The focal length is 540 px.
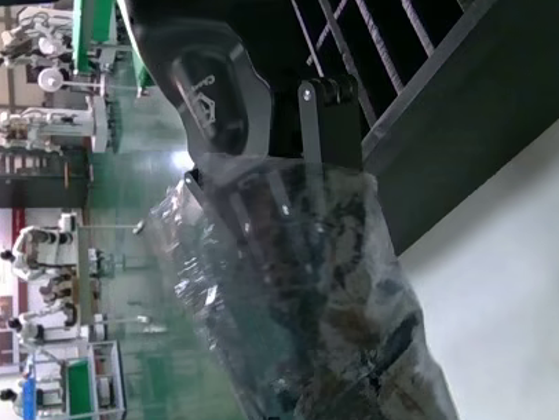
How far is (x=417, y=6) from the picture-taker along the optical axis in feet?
1.393

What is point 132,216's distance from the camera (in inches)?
225.17

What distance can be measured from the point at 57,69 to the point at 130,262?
2.403 metres

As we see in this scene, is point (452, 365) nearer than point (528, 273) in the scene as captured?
No

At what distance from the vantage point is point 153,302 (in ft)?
16.667

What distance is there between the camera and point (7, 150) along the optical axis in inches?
291.89

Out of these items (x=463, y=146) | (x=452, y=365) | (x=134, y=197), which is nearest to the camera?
(x=463, y=146)

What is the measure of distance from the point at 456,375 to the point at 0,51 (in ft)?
21.090

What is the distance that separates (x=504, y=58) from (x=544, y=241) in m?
0.169

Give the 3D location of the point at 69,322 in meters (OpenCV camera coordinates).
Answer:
(-1.900, 1.021, 4.732)

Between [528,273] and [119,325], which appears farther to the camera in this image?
[119,325]

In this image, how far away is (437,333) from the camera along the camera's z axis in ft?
1.832

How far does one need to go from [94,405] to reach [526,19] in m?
6.650

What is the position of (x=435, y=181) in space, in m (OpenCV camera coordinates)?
(0.136, -0.025, 0.484)

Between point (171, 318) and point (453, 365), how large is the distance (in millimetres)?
4268

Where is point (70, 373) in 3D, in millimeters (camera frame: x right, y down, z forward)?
(-2516, 1976, 6273)

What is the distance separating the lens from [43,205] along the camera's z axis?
7.896 meters

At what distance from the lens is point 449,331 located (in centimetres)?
54.3

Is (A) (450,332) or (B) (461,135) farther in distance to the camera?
(A) (450,332)

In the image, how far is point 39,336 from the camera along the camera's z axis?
670.2 cm

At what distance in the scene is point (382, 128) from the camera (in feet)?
1.324

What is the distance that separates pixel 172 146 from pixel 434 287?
402.1 centimetres

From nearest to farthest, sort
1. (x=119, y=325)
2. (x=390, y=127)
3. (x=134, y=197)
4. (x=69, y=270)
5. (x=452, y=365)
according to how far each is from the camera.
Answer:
(x=390, y=127) < (x=452, y=365) < (x=69, y=270) < (x=134, y=197) < (x=119, y=325)
